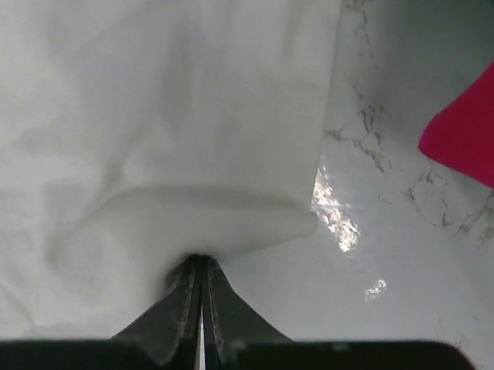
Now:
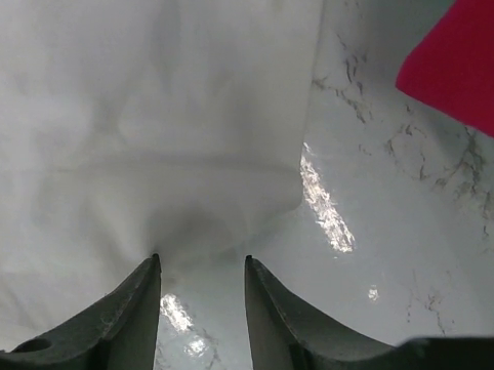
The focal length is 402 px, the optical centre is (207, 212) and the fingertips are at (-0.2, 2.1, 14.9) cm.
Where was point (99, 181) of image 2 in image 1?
[113, 229]
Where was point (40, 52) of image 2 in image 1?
[50, 112]
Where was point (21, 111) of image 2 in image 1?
[34, 169]
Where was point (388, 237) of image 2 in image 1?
[411, 283]
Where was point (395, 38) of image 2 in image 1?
[411, 88]
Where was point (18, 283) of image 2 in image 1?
[50, 332]
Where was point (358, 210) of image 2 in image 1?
[377, 256]
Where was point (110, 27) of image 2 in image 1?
[118, 82]
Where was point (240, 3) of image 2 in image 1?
[249, 55]
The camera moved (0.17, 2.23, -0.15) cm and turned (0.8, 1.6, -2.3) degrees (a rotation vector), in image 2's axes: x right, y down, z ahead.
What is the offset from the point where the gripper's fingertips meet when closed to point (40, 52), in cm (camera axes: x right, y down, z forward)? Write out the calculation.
In image 1: (50, 112)
Lens distortion: small
Without the rotation = (50, 112) rotated by (-0.8, -1.6, 2.3) degrees = (42, 110)
Shift in y = 110 − 52 = 58 px
Pixels from centre = 110 − 212 = -102 px
Depth = (focal length × move down − pixels from centre × move ahead) ÷ shift = (402 × 2.23 − (-102) × (-0.15)) ÷ 58 = (896.46 − 15.3) ÷ 58 = 881.16 ÷ 58 = 15.2 cm
Right of the camera = (x − centre x) × depth ÷ focal length = (40 − 207) × 15.2 ÷ 402 = -6.3 cm
Down from the camera = (y − centre y) × depth ÷ focal length = (52 − 212) × 15.2 ÷ 402 = -6.0 cm
From the fingertips = (right, down, depth) − fingertips = (-6.3, -6.0, 15.2) − (-0.2, 2.1, 14.9) = (-6.1, -8.1, 0.3) cm
Between the fingers? no
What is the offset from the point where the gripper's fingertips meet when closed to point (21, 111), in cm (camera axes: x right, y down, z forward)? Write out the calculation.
In image 1: (34, 169)
Lens distortion: small
Without the rotation = (34, 169) rotated by (-0.8, -1.6, 2.3) degrees = (23, 167)
Shift in y = 167 − 111 = 56 px
Pixels from centre = 167 − 212 = -45 px
Depth = (focal length × move down − pixels from centre × move ahead) ÷ shift = (402 × 2.23 − (-45) × (-0.15)) ÷ 56 = (896.46 − 6.75) ÷ 56 = 889.71 ÷ 56 = 15.9 cm
Right of the camera = (x − centre x) × depth ÷ focal length = (21 − 207) × 15.9 ÷ 402 = -7.4 cm
Down from the camera = (y − centre y) × depth ÷ focal length = (111 − 212) × 15.9 ÷ 402 = -4.0 cm
From the fingertips = (right, down, depth) − fingertips = (-7.4, -4.0, 15.9) − (-0.2, 2.1, 14.9) = (-7.2, -6.1, 1.0) cm
Between the fingers? no
